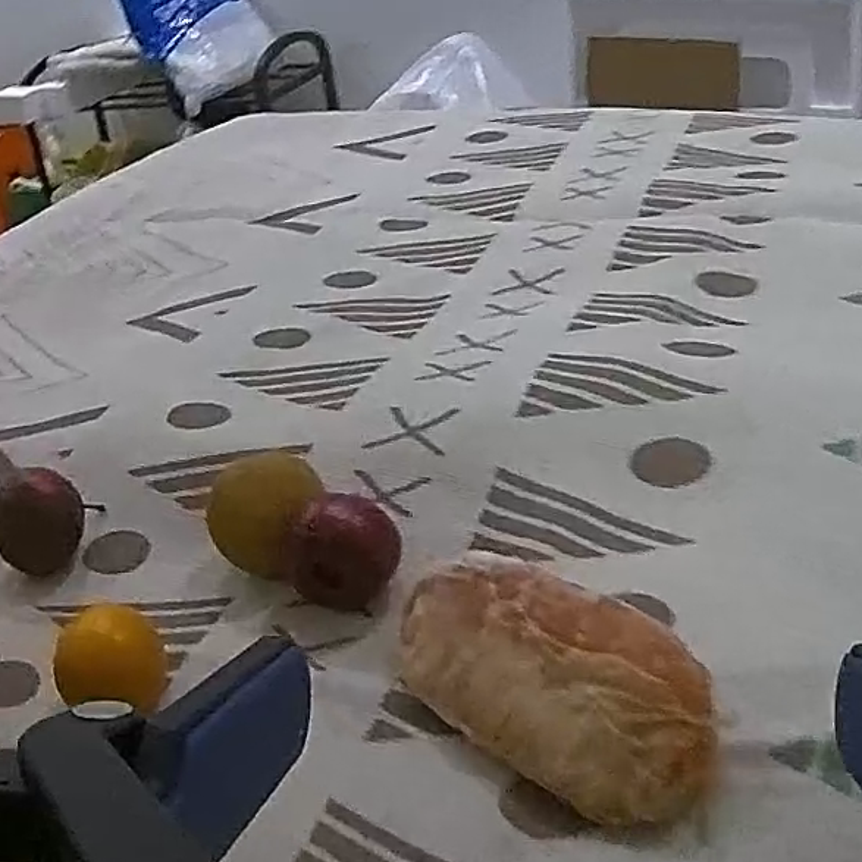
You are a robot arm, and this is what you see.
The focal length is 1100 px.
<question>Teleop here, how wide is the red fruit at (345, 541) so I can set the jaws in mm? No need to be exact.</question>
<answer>23 mm</answer>
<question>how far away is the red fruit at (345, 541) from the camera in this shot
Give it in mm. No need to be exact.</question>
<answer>221 mm</answer>
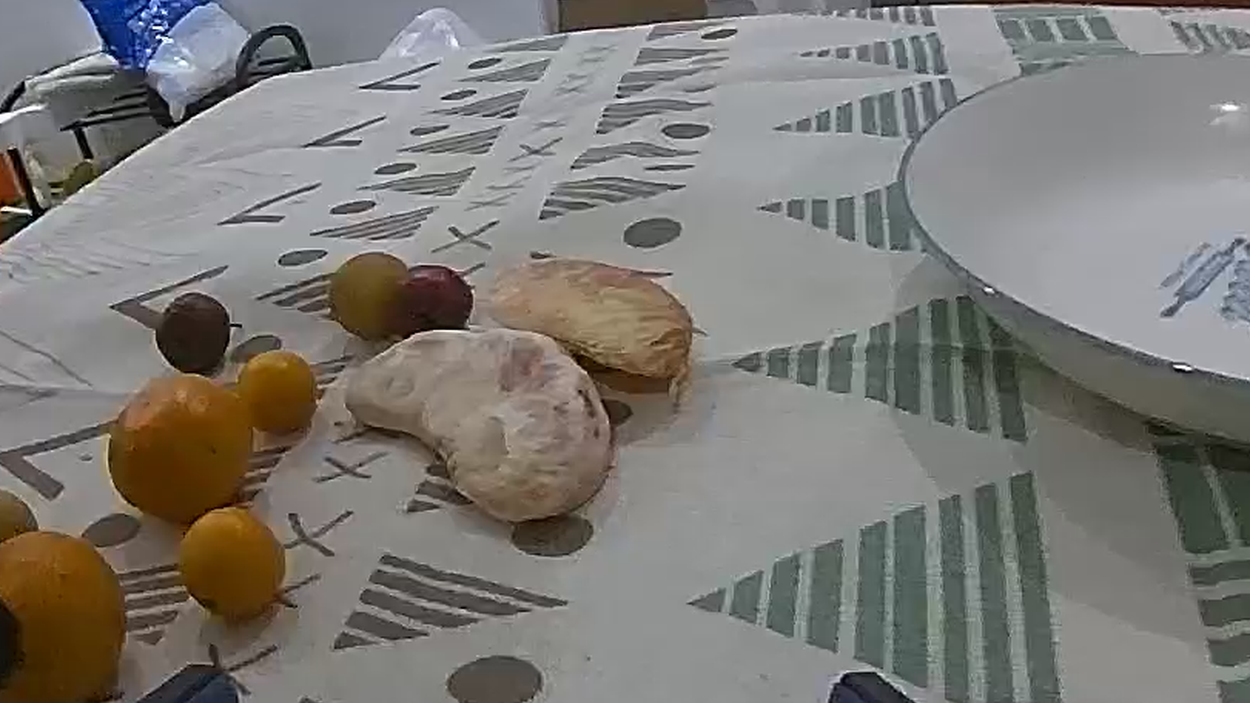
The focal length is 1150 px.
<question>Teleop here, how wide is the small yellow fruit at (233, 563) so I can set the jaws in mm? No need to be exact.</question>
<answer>25 mm</answer>
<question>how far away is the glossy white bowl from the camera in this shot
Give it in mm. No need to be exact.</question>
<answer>293 mm</answer>
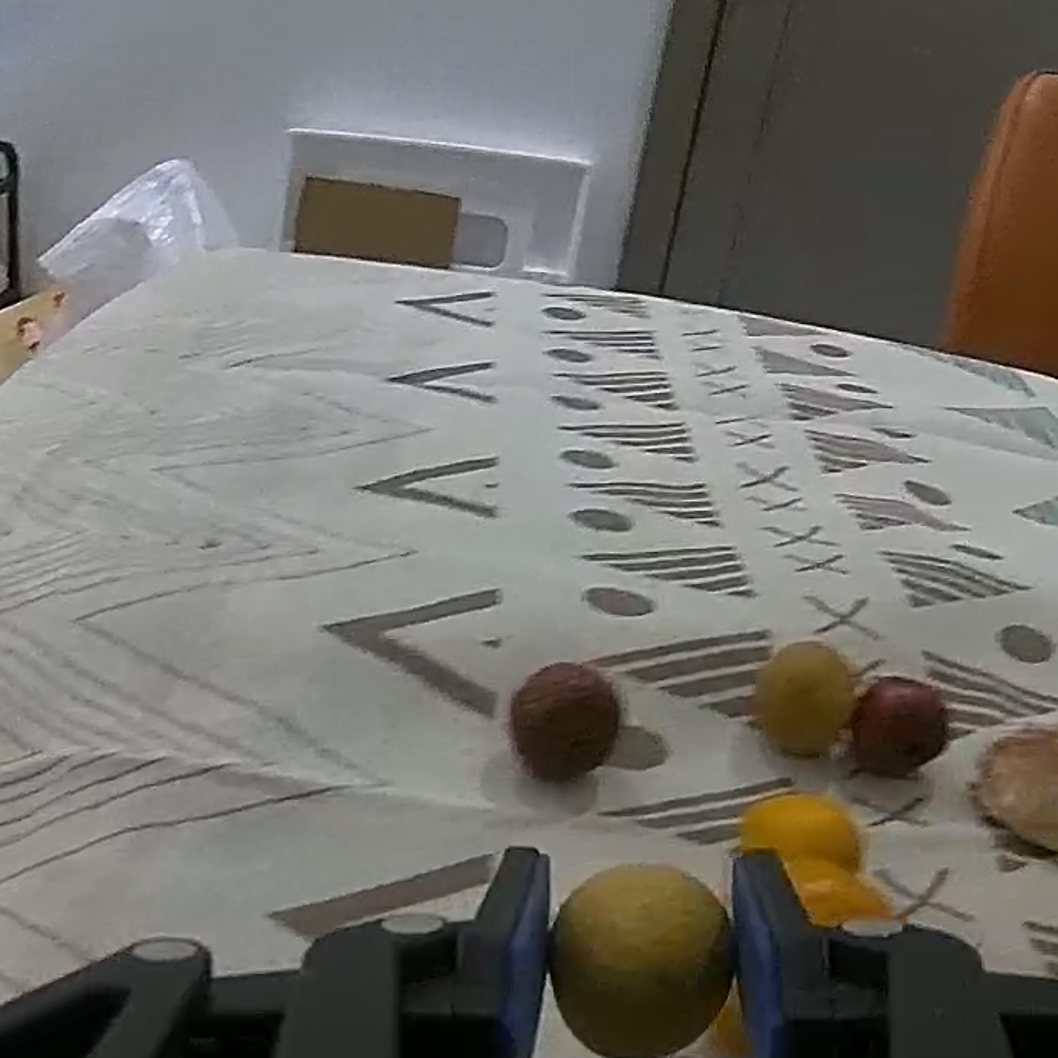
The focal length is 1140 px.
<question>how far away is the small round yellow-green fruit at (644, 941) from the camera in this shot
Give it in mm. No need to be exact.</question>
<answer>126 mm</answer>
